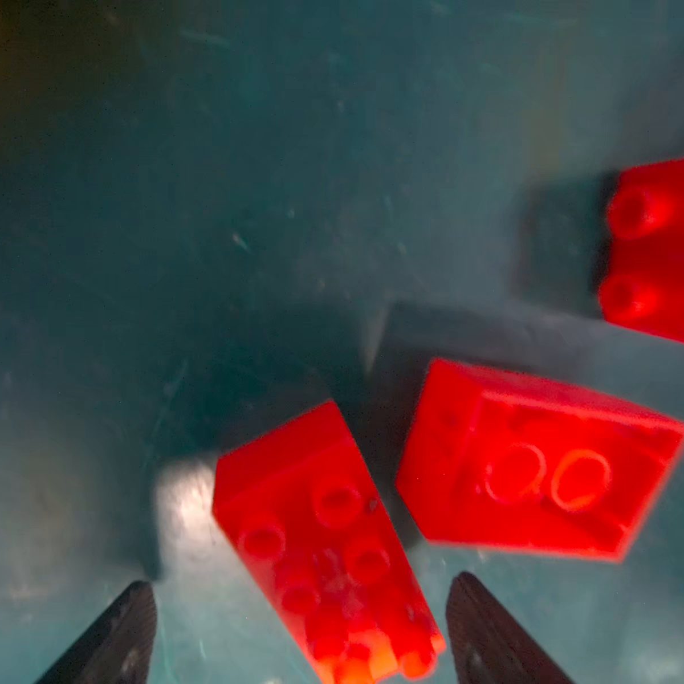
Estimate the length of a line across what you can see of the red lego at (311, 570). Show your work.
Real size ≈ 3.1 cm
Edges: (265, 594), (394, 529)
Apparent size = √((394 - 265)² + (594 - 529)²) = 144 px
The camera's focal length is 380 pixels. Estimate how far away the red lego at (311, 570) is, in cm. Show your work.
Depth = focal length · real size / apparent size = 380 · 3.1 / 144 = 8.2 cm
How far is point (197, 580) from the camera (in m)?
0.10
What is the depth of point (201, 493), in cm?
9.6
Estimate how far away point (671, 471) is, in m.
0.11
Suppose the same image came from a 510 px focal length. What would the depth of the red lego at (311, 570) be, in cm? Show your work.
Depth = focal length · real size / apparent size = 510 · 3.1 / 144 = 11.0 cm
